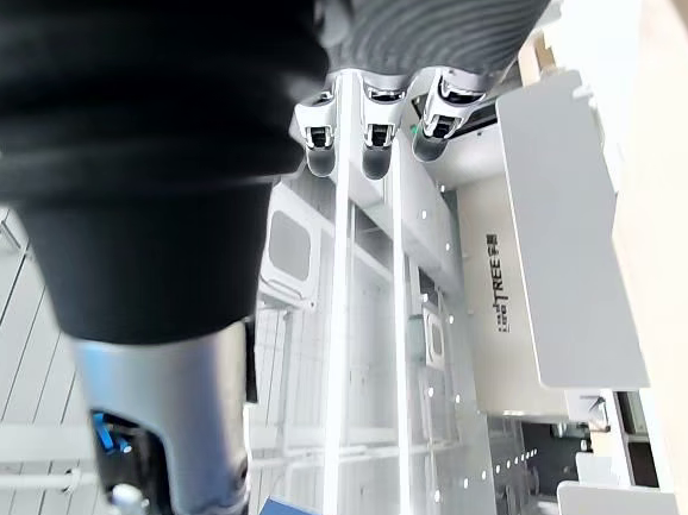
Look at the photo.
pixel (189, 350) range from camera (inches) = 4
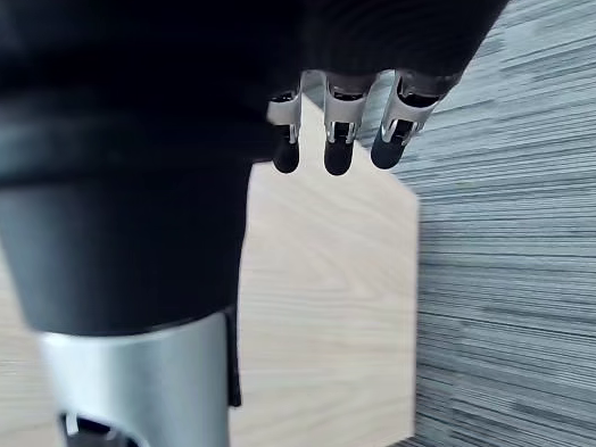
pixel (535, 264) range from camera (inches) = 22
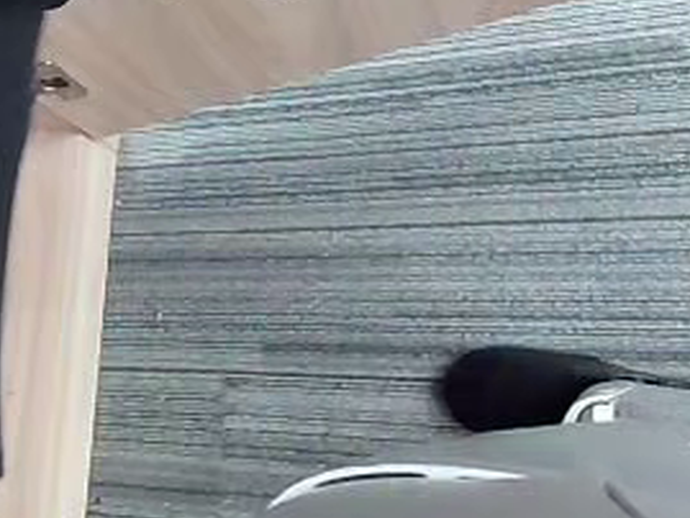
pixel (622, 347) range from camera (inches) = 24
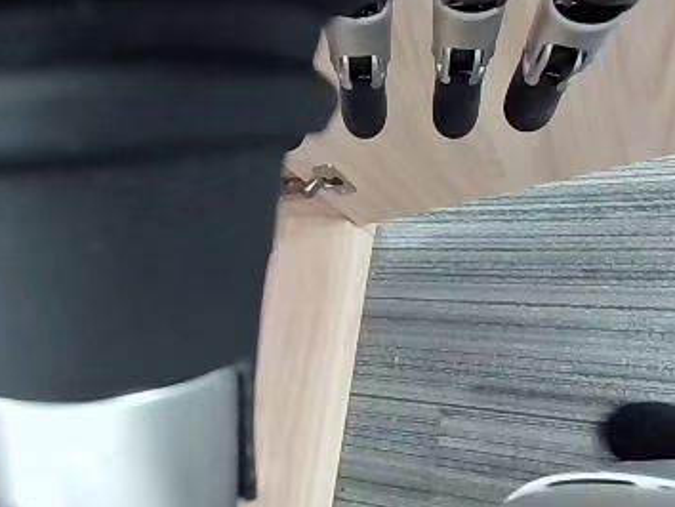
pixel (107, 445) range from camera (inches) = 3
